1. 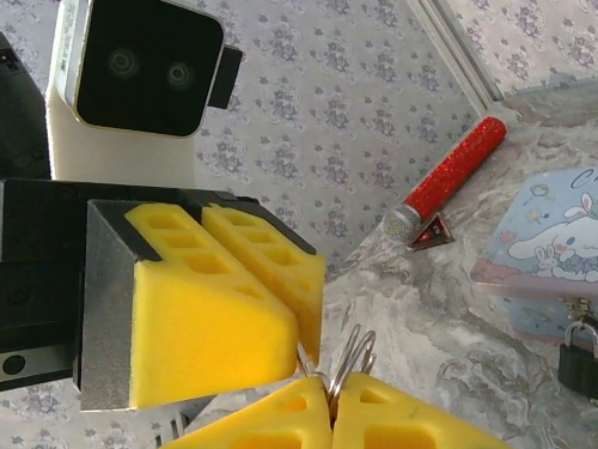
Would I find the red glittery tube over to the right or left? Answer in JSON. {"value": "right"}
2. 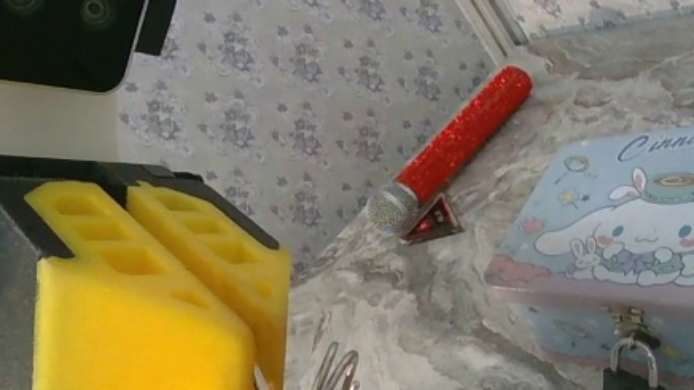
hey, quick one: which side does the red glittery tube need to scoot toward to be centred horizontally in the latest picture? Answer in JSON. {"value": "left"}
